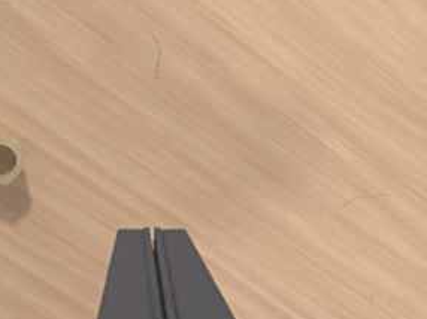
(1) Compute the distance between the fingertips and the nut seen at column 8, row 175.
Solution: around 0.041 meters
